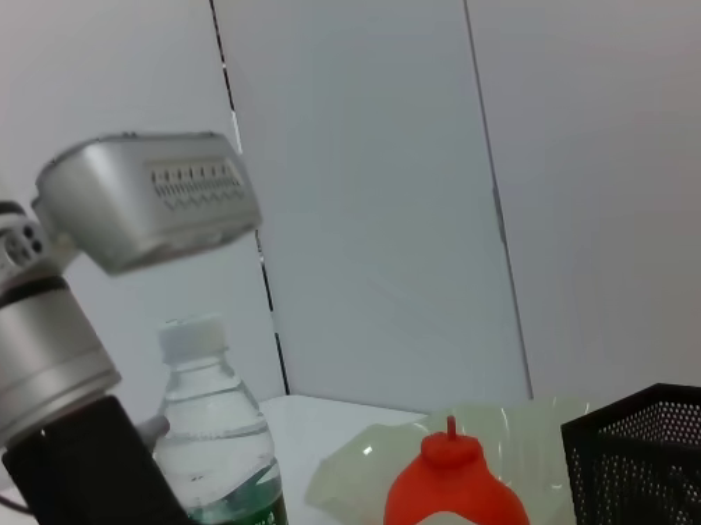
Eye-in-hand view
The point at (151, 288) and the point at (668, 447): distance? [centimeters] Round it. approximately 73cm
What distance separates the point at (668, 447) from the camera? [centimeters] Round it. approximately 32cm
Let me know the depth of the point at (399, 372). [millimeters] approximately 863mm
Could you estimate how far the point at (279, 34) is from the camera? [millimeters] approximately 906mm
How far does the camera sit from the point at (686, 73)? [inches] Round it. approximately 22in
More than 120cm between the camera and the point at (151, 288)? no
